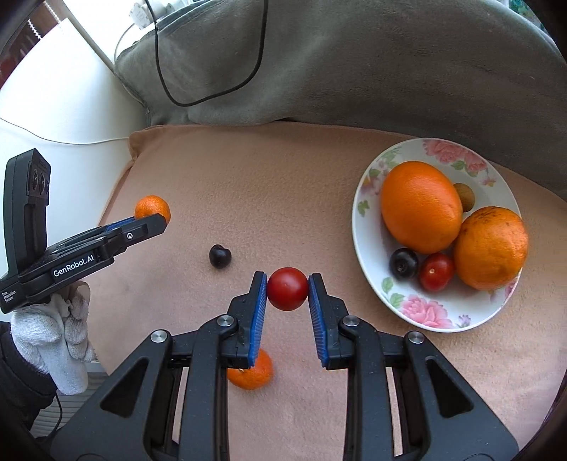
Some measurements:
Of the two, the spot at pixel column 122, row 148 and the spot at pixel column 418, row 81, which is closest to the camera?
the spot at pixel column 418, row 81
Find the distance between the spot at pixel column 436, row 288 and the camera.
5.2 inches
the depth at the spot at pixel column 239, row 143?
11.2 inches
Which is nearer to the camera, would you say: the spot at pixel column 240, row 170 or the spot at pixel column 387, row 69?
the spot at pixel column 387, row 69
Give me the depth of the spot at pixel column 330, row 403.
5.3 inches
